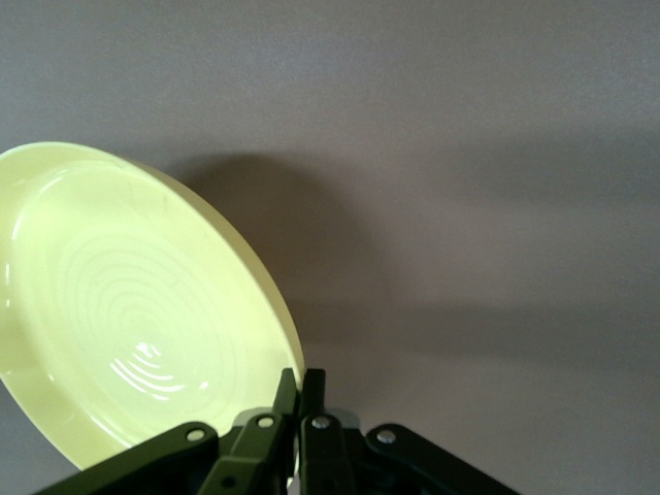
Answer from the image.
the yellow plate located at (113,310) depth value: 19 cm.
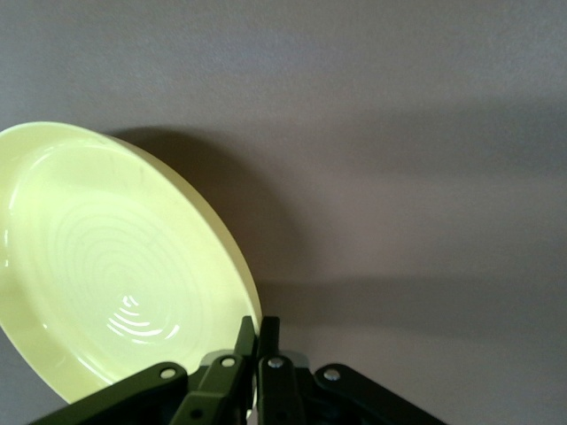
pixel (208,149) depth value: 17 cm.
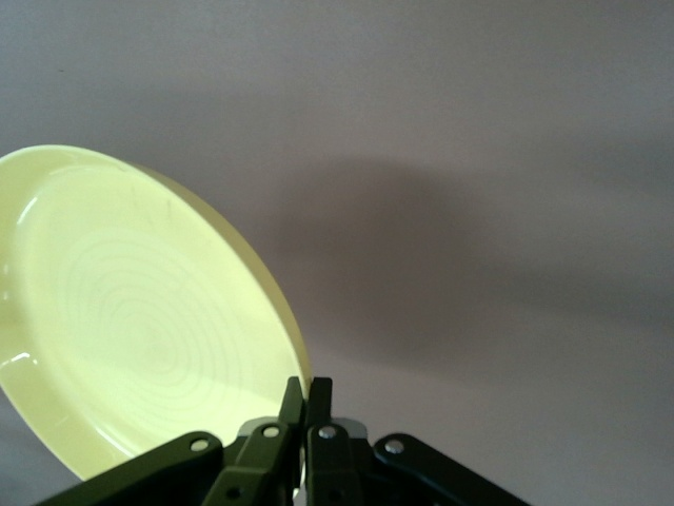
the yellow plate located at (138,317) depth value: 19 cm.
